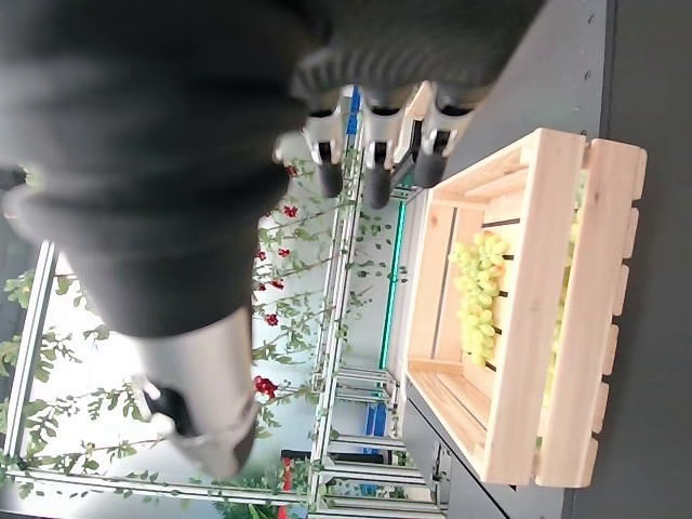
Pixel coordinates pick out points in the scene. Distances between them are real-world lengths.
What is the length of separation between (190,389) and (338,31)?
82mm

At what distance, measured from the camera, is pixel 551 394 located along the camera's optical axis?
0.293 metres

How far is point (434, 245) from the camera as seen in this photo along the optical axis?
558 millimetres

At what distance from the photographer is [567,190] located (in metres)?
0.283

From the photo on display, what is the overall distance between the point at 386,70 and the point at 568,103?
0.429 meters

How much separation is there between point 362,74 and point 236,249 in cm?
4.8

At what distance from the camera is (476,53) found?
0.075 meters

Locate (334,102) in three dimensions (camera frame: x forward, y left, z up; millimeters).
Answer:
(125, -2, 64)

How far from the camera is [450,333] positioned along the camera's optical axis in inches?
22.53

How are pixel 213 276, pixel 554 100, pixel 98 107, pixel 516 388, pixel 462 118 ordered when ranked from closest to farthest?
pixel 98 107
pixel 213 276
pixel 462 118
pixel 516 388
pixel 554 100

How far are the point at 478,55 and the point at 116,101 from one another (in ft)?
0.237

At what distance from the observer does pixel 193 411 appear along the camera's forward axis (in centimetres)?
8.3

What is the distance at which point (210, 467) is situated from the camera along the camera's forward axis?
96mm

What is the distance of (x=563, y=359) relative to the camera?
0.951 feet

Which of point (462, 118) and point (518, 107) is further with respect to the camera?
point (518, 107)

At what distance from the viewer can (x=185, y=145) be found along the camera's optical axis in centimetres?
5.1

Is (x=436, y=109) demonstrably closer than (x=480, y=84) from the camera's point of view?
No

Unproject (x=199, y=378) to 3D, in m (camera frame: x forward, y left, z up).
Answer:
(0.079, 0.030, -0.024)

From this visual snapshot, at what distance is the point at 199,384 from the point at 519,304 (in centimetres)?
28.1

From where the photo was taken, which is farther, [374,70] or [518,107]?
[518,107]

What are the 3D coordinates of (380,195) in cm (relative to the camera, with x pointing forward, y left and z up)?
(19.9, -3.0, 4.7)

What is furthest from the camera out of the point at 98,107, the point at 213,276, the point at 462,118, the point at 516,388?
the point at 516,388

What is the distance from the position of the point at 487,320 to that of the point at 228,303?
0.451 metres
